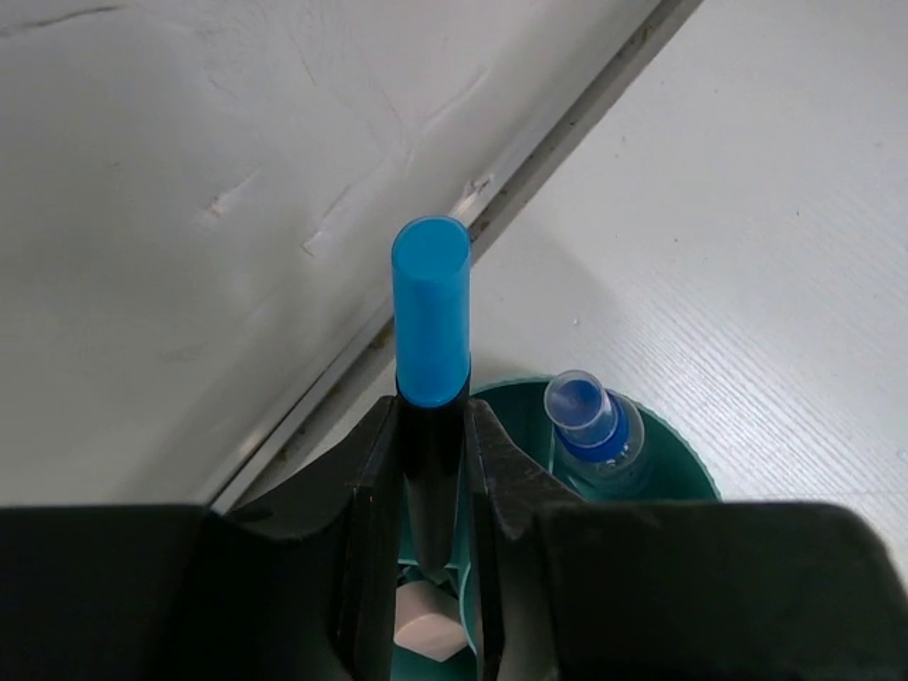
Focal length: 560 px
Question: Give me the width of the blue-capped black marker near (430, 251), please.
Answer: 0.6 inches

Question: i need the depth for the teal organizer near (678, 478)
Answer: 8.7 inches

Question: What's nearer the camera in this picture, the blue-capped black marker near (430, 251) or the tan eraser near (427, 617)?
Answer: the blue-capped black marker

